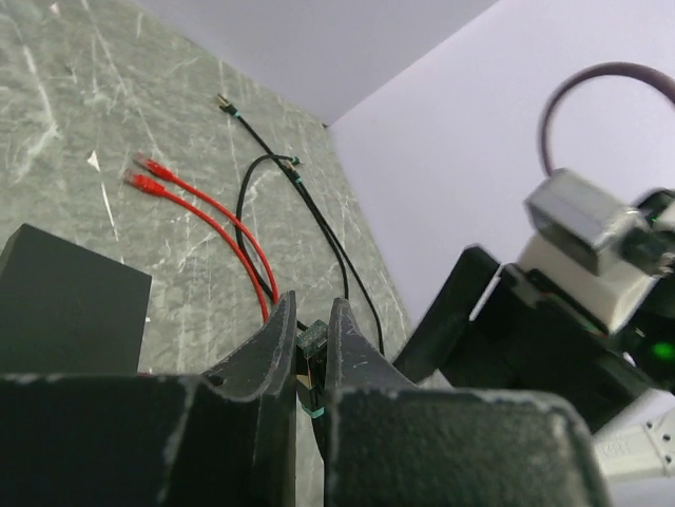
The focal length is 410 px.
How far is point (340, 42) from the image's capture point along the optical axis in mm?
782

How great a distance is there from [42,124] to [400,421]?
44.1 centimetres

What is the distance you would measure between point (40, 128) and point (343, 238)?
1.637 feet

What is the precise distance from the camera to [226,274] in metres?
0.464

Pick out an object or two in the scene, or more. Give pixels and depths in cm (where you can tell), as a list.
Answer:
- plug (311, 358)
- table (63, 106): 38.8 cm
- thin black cable (328, 238)
- switch (66, 304): 28.0 cm

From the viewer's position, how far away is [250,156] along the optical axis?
2.070 ft

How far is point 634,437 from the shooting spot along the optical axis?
45.2 cm

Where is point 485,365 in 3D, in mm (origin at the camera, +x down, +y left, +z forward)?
(64, -87, 240)

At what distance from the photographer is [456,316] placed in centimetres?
23.1

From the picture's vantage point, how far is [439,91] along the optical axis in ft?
2.883

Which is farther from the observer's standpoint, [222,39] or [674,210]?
[222,39]

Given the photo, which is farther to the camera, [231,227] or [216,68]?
[216,68]

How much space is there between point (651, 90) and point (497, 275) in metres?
0.696

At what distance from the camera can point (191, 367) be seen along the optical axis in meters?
0.370

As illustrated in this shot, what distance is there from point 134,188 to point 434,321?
0.330 m

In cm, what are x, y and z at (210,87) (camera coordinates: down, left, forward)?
(-25.8, 19.2, 62.7)

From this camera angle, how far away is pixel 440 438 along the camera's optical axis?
31 mm

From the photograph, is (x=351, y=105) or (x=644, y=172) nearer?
(x=644, y=172)
